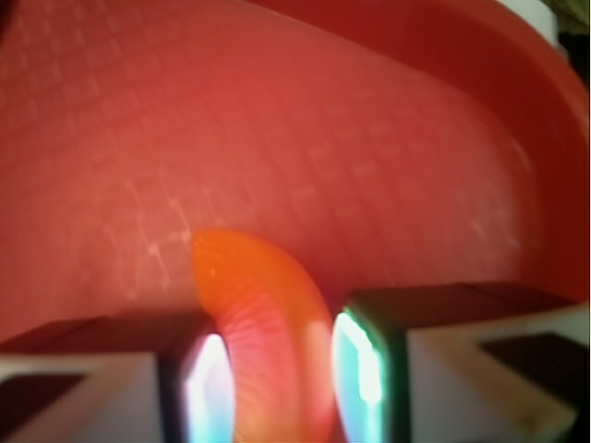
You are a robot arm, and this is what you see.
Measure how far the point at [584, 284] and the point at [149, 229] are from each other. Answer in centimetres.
~11 centimetres
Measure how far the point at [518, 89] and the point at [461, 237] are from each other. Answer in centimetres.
~4 centimetres
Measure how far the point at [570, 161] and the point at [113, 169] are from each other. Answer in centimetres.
~11 centimetres
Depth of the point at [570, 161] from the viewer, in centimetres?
Roughly 7 centimetres from the viewpoint.
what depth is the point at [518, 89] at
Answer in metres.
Close to 0.07 metres.
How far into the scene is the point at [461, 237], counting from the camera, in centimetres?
Around 7 centimetres.
